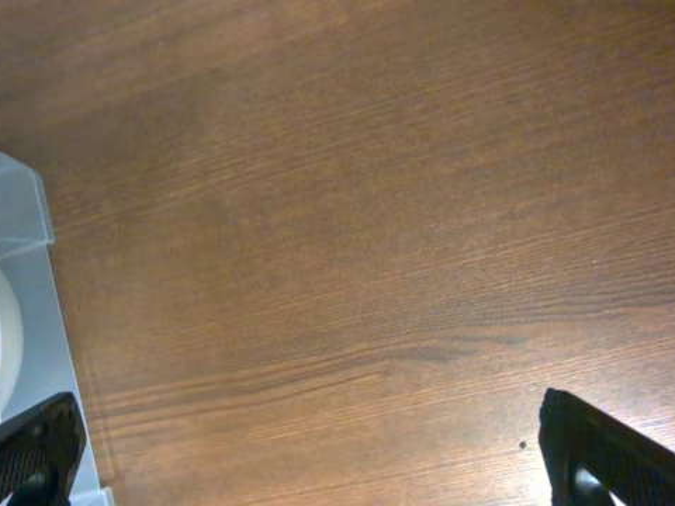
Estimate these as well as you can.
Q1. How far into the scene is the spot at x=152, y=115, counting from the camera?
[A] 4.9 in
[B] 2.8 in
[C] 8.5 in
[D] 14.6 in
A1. [D] 14.6 in

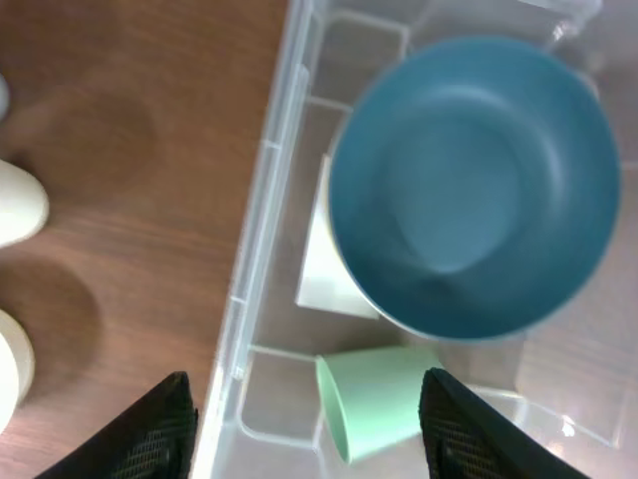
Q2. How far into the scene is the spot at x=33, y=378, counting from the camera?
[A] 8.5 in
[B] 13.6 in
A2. [B] 13.6 in

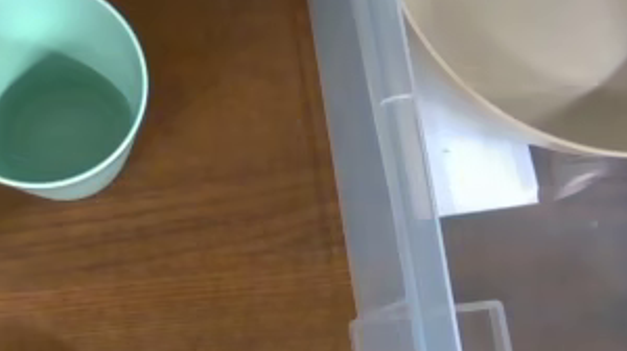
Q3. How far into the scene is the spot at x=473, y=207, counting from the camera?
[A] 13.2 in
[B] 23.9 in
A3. [A] 13.2 in

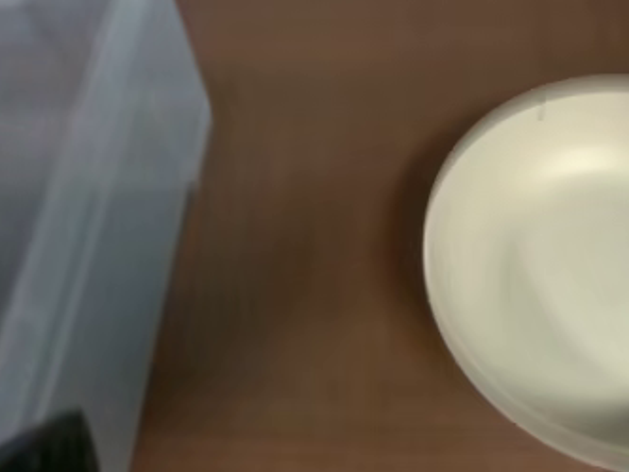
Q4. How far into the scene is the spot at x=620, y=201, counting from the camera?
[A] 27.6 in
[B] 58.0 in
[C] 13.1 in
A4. [C] 13.1 in

